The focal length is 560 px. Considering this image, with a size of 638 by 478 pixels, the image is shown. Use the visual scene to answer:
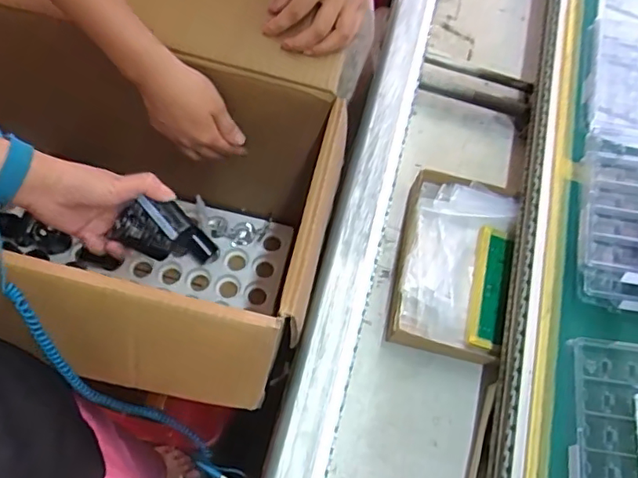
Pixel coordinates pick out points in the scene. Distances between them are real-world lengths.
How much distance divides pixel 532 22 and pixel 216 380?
27.32 inches

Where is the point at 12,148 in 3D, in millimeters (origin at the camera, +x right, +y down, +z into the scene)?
(-253, -75, 465)

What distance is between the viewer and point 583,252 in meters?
0.550

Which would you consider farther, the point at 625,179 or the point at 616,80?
the point at 616,80

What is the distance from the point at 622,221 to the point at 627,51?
0.256 metres

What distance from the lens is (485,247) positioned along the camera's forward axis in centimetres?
68.1

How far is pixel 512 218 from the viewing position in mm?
678

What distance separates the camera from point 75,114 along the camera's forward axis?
687 mm

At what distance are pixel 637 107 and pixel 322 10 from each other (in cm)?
39.7

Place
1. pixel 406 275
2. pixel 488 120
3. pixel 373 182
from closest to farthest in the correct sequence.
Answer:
pixel 373 182, pixel 406 275, pixel 488 120

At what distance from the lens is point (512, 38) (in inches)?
33.51

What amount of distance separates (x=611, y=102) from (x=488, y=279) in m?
0.252

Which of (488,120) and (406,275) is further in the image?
(488,120)

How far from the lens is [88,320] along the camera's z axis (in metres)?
0.472

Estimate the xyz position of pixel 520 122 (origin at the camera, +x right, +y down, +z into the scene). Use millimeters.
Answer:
(274, -159, 766)

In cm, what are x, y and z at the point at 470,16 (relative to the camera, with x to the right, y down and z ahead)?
(24.0, -35.1, 88.8)

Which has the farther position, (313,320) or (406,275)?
(406,275)

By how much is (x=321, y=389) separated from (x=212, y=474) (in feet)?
0.603

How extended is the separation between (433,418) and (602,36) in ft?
1.660

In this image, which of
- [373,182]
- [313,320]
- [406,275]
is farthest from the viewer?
[406,275]

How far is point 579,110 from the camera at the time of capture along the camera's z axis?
0.649m

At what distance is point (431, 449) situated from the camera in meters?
0.601

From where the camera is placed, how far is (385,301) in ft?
2.181
